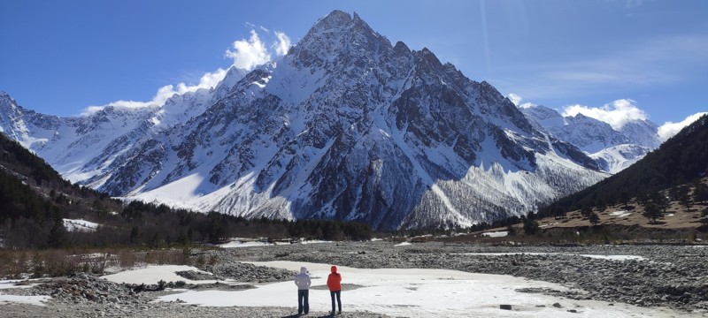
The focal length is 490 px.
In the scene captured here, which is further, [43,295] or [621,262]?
[621,262]

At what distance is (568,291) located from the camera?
97.6 ft

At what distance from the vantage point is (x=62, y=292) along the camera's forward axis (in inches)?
1091

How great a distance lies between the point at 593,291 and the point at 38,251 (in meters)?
60.9

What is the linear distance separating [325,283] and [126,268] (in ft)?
61.0

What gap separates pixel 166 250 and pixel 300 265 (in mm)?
27566

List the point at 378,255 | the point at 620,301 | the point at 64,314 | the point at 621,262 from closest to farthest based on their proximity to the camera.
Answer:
the point at 64,314
the point at 620,301
the point at 621,262
the point at 378,255

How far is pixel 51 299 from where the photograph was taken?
26000 millimetres

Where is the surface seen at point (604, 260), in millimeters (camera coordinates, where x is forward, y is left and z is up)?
(46531, -23812, -9651)

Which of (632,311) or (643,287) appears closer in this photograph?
(632,311)

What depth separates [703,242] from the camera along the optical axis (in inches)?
2874

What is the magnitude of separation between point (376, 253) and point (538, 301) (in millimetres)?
51644

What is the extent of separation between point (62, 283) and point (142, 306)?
7640 mm

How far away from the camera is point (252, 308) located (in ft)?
83.7

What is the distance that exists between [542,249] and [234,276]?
169ft

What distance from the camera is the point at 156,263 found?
156 ft

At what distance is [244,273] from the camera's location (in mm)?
42531

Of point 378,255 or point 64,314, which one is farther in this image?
point 378,255

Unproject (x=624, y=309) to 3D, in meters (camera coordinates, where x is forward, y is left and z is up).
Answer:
(24.22, -13.40, -7.48)

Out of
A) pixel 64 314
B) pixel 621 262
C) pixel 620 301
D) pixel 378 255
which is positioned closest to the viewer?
pixel 64 314

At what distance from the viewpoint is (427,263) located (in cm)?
5409

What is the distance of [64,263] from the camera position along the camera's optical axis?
41.8 m

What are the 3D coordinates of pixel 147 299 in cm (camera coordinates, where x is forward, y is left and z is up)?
(2856, 1208, -825)
